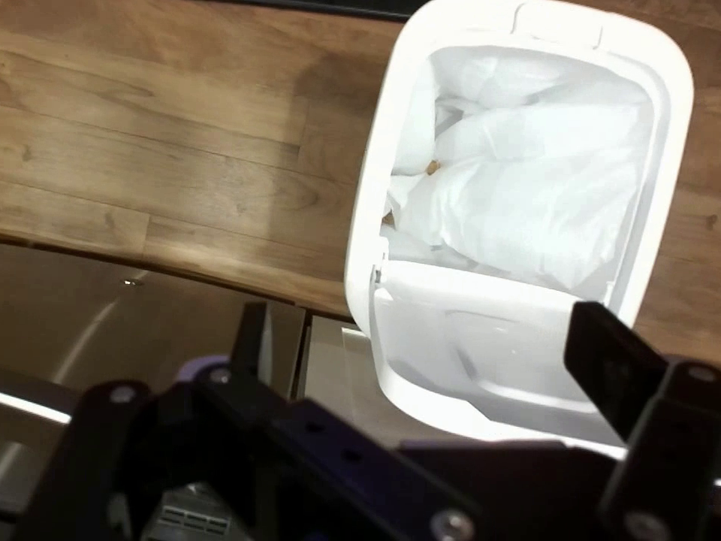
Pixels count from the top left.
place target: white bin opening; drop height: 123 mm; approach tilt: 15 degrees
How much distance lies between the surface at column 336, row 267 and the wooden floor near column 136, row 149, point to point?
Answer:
Best guess: 19.2 inches.
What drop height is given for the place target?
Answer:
123 mm
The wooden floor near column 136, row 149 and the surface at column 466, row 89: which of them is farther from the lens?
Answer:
The wooden floor near column 136, row 149 is farther.
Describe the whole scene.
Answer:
A white plastic container stands open on a floor with a wood-plank look, with white bag-like material inside it. Shiny brownish-grey panels are at the lower left. Dark gripper parts cross the bottom of the view.
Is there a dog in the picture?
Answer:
No, there is no dog in view.
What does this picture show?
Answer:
It shows a view past a dark gripper of an open white bin holding white bags or wrapping, on a wood-look floor.
